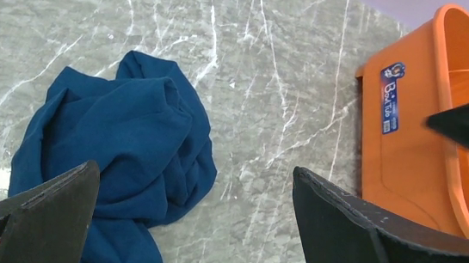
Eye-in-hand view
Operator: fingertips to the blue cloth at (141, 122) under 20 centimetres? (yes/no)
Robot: Yes
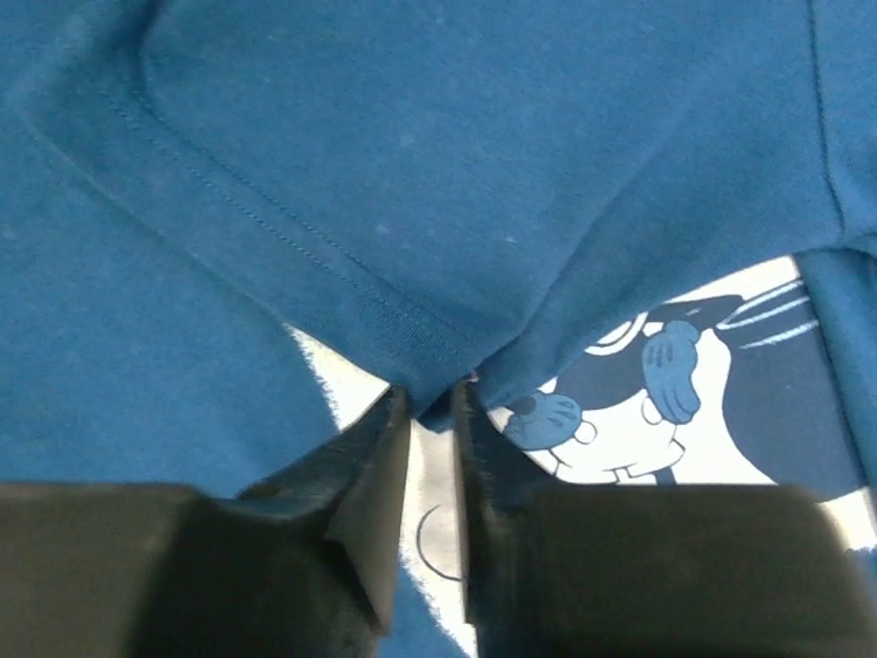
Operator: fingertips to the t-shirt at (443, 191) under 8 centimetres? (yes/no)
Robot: Yes
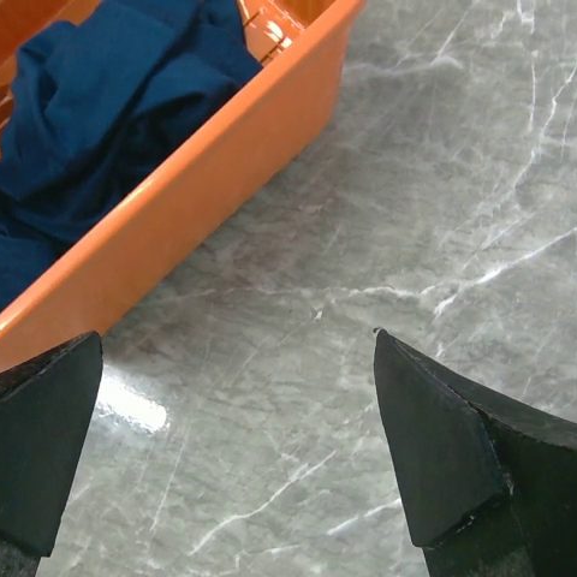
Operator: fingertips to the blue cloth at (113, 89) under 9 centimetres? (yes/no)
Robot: No
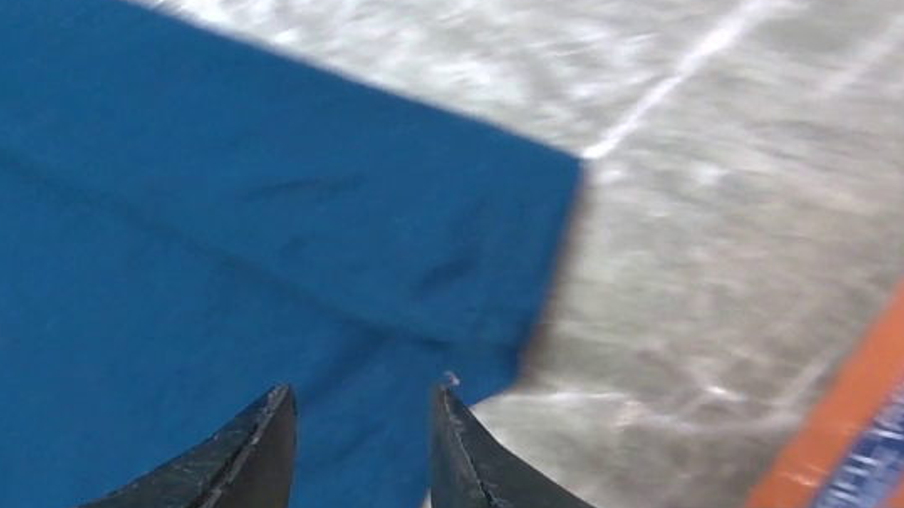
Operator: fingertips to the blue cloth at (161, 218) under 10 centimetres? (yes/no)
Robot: No
